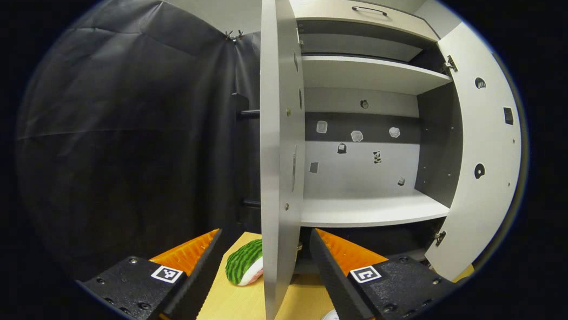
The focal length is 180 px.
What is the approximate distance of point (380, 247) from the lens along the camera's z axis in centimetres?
51.4

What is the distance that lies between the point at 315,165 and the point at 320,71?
344mm

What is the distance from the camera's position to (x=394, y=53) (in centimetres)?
45.3

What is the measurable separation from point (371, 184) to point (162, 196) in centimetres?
76.1

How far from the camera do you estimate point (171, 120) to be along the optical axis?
549 mm

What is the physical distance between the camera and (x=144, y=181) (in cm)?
44.5

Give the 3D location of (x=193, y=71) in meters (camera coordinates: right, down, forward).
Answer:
(-0.407, -0.465, 0.617)

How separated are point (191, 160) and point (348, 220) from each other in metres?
0.626

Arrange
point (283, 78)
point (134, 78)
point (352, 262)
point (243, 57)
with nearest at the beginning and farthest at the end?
point (352, 262) < point (283, 78) < point (134, 78) < point (243, 57)

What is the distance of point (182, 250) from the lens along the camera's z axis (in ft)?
0.296

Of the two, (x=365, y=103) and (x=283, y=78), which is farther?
(x=365, y=103)

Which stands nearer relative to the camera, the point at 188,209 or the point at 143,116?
the point at 143,116

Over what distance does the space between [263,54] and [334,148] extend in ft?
1.570

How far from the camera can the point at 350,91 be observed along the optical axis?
530 mm

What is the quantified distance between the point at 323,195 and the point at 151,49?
0.928 meters

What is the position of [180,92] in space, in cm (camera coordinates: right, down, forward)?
(-42.1, -31.7, 57.4)

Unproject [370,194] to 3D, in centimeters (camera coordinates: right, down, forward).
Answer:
(31.6, 14.1, 56.6)

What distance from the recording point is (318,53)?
1.913 ft

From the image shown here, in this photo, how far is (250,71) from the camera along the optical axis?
0.854 meters

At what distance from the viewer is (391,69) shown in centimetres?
35.2

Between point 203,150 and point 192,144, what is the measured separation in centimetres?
6.6

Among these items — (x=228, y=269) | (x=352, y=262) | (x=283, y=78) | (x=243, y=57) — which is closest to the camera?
(x=352, y=262)

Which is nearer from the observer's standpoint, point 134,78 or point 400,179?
point 134,78
